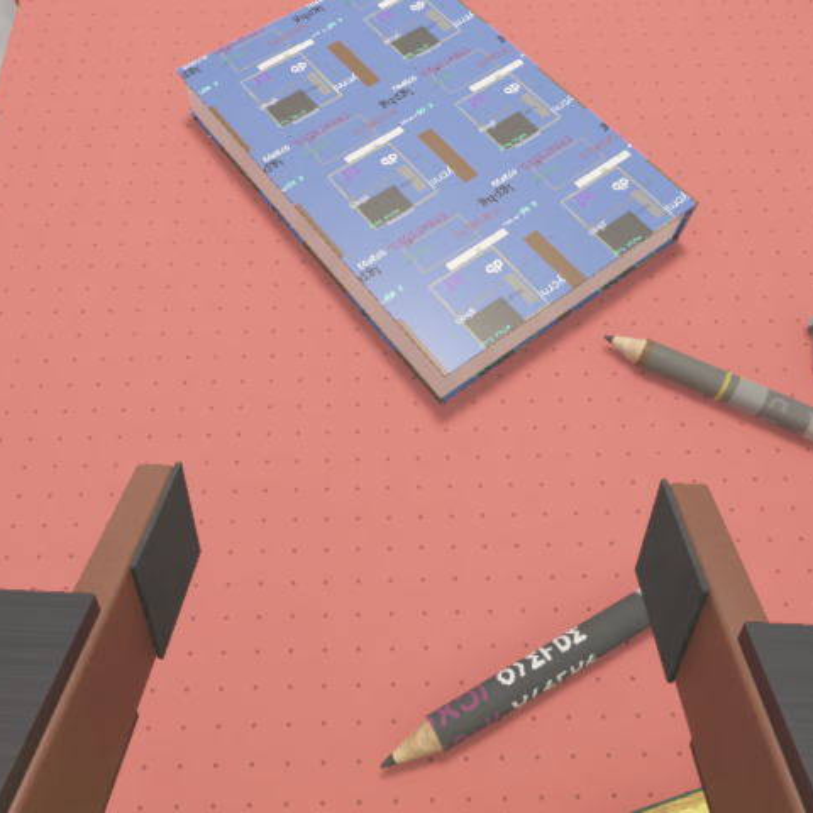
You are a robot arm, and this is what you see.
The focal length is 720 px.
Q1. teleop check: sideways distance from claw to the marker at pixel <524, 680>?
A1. right: 3.5 centimetres

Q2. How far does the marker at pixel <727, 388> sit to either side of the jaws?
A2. right: 11.3 centimetres

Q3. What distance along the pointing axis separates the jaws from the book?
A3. 20.3 centimetres

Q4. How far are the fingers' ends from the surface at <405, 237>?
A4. 17.7 centimetres

